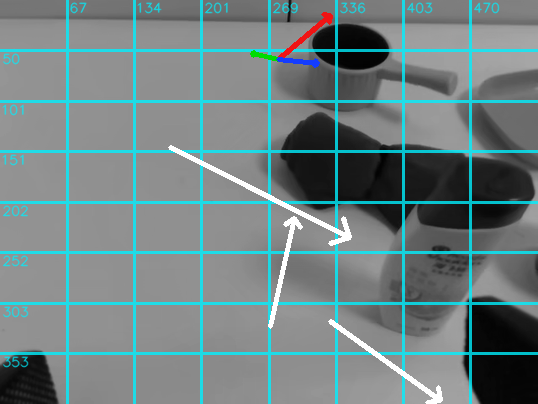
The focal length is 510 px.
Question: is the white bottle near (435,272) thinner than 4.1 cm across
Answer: no

